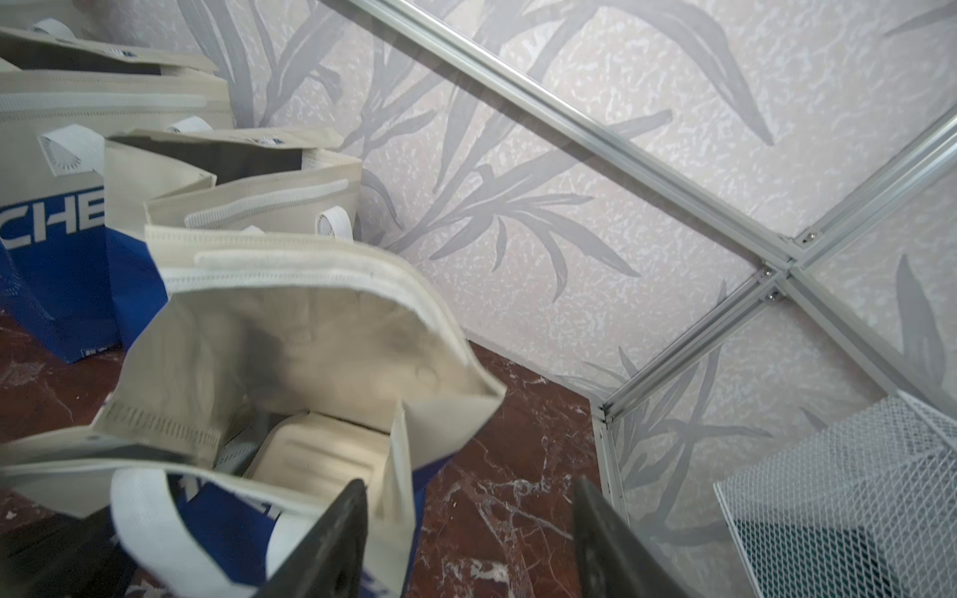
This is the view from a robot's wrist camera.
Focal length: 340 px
Tell me whether the jaws would still fall short of the bag at (x=81, y=90) once pushed 50 cm along their axis.
1: No
2: Yes
1: No
distance left right from fingers to the bag at (x=81, y=90)?
1: left: 31 cm
2: right: 31 cm
1: left: 31 cm
vertical offset, wrist-cam image, gripper line to the bag at (x=81, y=90)
1: up: 11 cm
2: down: 11 cm
1: up: 11 cm
